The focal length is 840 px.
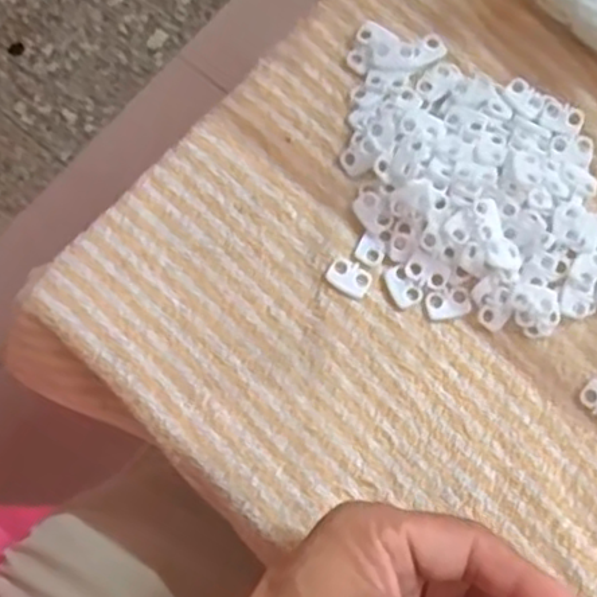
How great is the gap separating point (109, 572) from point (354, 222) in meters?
0.181

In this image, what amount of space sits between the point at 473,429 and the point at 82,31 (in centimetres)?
79.0

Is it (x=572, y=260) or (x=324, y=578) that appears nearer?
(x=324, y=578)

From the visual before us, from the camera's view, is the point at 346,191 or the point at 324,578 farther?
the point at 346,191

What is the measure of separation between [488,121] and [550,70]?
44 millimetres

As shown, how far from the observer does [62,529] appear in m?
0.397

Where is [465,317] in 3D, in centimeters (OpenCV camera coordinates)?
(6.9, 0.8, 34.5)

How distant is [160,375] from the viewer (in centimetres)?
34.7

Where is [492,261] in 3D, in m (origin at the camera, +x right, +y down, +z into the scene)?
(0.080, -0.015, 0.343)

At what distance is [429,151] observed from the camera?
1.157 feet

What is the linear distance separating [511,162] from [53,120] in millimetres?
703

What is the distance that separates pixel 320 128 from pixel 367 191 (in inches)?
1.49

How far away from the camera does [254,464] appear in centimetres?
33.5

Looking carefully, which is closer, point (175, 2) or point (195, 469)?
point (195, 469)

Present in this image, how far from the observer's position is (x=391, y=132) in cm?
36.0

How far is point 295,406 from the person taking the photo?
0.340 m

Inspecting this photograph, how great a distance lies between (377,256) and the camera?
35.3cm

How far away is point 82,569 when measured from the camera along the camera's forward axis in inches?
14.71

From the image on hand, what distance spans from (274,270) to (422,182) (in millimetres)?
72

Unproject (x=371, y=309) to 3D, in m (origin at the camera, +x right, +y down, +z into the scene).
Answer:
(0.031, 0.005, 0.349)

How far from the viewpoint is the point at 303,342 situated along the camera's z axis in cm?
34.7

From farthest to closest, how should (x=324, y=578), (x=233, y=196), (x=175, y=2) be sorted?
(x=175, y=2)
(x=233, y=196)
(x=324, y=578)

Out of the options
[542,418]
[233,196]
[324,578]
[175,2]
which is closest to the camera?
[324,578]
